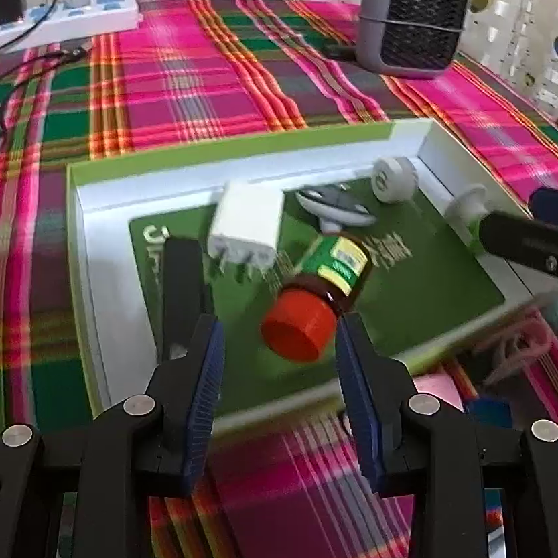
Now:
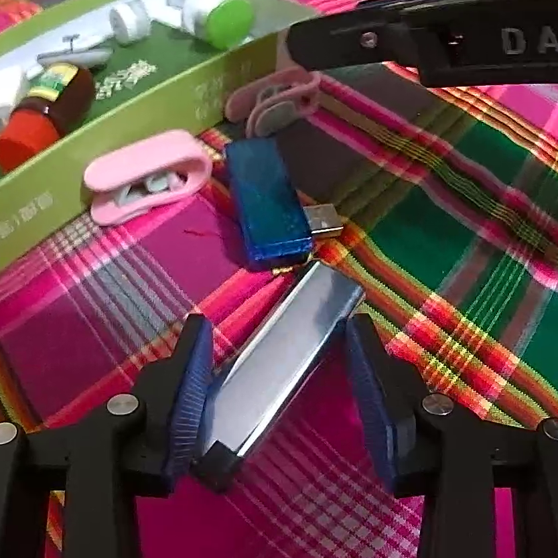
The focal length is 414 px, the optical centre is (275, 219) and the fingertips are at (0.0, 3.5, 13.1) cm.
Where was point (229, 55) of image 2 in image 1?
[511, 317]
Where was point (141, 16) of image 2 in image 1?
[408, 181]
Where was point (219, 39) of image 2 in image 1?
[476, 250]
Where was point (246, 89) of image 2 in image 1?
[497, 336]
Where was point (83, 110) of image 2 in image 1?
[352, 295]
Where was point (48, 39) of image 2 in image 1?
[309, 160]
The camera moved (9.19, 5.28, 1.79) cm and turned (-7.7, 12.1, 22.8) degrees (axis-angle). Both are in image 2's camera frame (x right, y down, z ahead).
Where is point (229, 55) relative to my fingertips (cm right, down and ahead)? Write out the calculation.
Match in image 1: (511, 317)
Lens distortion: too large to triangulate
Depth ≈ 16.4 cm
Right of the camera ≈ -2.0 cm
Down from the camera ≈ -6.9 cm
From the fingertips = (right, down, depth) − fingertips = (-2.0, -6.9, 16.4) − (0.0, 3.5, 13.1) = (-2.0, -10.4, 3.3) cm
If I closed now, would that point be between the fingertips? no
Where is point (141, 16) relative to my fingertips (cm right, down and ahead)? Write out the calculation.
Match in image 1: (408, 181)
Lens distortion: too large to triangulate
Depth ≈ 22.2 cm
Right of the camera ≈ -8.3 cm
Down from the camera ≈ -12.4 cm
From the fingertips = (right, down, depth) − fingertips = (-8.3, -12.4, 22.2) − (0.0, 3.5, 13.1) = (-8.3, -15.9, 9.1) cm
If I closed now, would that point be between the fingertips? no
